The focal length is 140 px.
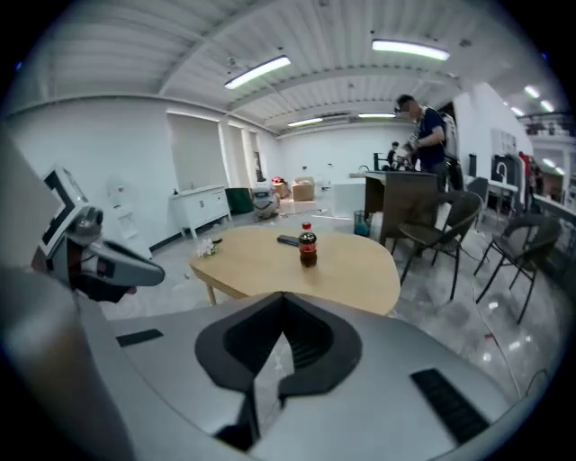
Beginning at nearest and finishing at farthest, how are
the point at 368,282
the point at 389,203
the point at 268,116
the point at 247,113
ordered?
the point at 368,282, the point at 389,203, the point at 247,113, the point at 268,116

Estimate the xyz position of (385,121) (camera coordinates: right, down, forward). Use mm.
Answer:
(3626, -3898, 3540)

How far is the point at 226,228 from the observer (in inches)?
94.63

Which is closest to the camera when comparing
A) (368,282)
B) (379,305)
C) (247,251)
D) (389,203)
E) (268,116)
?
(379,305)

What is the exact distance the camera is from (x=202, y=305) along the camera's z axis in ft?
2.729

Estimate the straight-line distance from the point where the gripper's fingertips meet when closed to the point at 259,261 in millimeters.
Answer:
457

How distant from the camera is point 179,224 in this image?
2.154m

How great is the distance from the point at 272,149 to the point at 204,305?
18.861 ft

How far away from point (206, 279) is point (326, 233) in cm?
63.3

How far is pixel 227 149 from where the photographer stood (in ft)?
10.689

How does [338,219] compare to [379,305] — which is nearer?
[379,305]

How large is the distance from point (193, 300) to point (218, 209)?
202.0cm

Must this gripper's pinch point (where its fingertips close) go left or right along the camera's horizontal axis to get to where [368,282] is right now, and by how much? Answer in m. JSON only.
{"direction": "right", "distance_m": 0.258}

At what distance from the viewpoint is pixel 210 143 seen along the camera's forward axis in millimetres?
2808

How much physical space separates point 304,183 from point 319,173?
6.551 ft

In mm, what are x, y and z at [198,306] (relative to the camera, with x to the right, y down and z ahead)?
(-645, 579, 822)

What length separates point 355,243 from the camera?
58.1 cm

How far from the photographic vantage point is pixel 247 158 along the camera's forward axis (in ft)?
13.608

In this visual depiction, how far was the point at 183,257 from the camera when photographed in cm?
150.7

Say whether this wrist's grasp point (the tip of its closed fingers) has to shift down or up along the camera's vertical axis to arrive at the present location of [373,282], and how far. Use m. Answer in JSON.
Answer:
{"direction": "down", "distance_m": 0.113}

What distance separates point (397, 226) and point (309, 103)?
4.414 metres

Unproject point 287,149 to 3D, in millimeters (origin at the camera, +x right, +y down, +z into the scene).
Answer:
(62, -3399, 5389)

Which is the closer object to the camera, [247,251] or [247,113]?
[247,251]

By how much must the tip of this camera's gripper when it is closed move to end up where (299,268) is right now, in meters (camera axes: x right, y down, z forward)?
(0.054, 0.093, 0.368)

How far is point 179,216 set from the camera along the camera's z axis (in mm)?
2055

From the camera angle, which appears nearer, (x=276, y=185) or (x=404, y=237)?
(x=404, y=237)

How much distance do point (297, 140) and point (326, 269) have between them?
19.695 feet
